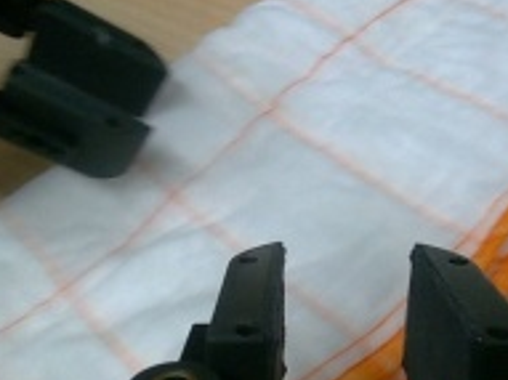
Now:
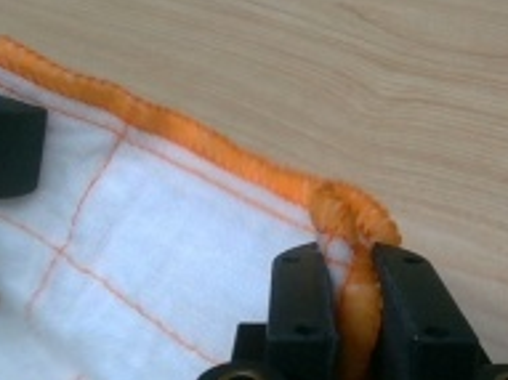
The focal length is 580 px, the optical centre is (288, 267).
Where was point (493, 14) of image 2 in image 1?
out of view
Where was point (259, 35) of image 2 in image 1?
out of view
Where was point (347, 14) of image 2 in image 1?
out of view
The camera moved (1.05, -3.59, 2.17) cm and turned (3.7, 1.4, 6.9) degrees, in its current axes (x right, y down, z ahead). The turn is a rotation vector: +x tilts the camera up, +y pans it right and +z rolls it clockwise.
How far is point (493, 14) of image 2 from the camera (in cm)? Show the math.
Match in image 1: out of view, so can't triangulate
Depth by eye ≈ 23.3 cm
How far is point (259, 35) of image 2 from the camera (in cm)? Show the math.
Match in image 1: out of view, so can't triangulate
Depth by eye ≈ 25.6 cm
